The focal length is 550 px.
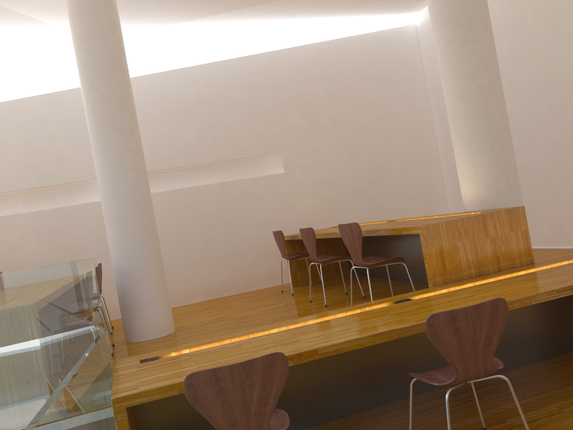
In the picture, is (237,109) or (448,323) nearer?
(448,323)

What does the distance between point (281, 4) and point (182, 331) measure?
3828 mm

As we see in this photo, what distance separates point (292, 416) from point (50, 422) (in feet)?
5.85

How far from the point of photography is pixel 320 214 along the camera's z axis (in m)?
7.10

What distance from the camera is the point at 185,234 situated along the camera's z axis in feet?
21.7

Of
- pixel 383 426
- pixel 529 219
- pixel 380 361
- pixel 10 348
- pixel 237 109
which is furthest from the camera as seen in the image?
pixel 237 109

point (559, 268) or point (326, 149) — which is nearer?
point (559, 268)

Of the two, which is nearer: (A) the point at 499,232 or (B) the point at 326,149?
(A) the point at 499,232

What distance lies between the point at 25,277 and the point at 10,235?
3783 mm

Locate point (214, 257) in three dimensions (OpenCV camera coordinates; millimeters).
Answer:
(-875, 519, 6696)

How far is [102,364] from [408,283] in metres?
3.36

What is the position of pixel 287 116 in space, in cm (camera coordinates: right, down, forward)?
(1, -126, 706)

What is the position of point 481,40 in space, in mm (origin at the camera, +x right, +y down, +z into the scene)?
(1431, -1280, 4100)

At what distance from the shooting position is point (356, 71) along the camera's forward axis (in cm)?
736

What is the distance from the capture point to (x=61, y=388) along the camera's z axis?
5.63ft

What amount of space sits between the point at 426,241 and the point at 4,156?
16.1ft

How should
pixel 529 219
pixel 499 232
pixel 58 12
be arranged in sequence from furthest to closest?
pixel 529 219 > pixel 58 12 > pixel 499 232

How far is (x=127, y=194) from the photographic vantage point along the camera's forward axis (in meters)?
4.62

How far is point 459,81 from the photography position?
4.15 metres

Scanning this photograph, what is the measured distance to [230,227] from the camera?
6.77 metres

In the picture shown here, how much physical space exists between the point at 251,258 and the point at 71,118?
8.78 feet

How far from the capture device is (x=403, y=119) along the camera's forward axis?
24.6 ft

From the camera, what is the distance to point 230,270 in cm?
674
